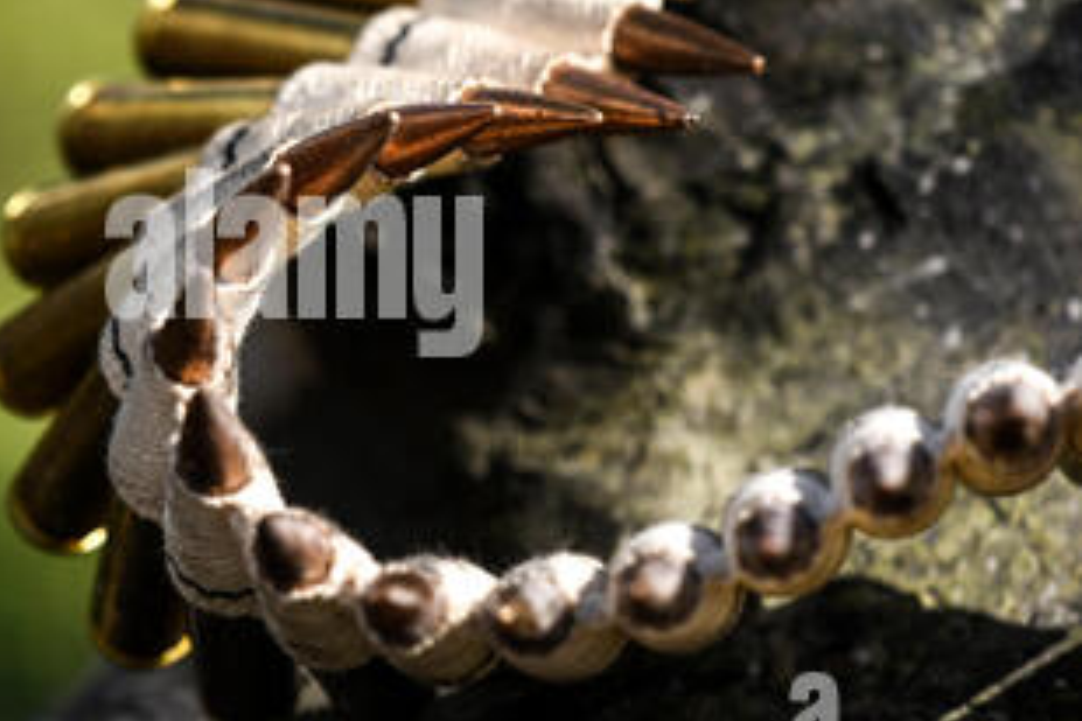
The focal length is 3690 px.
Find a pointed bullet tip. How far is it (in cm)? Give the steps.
Pixel: (211, 449)
Endpoints: (201, 390), (218, 495)
Span in the image = sqrt((218 - 201)^2 + (495 - 390)^2) = 106 px
Real span ≈ 1.2 cm
Distance from the camera = focal length * real span / span in the image = 3690 * 1.2 / 106 = 41.8 cm
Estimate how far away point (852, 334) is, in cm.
48.4
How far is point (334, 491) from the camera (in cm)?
52.2
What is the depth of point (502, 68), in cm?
47.6
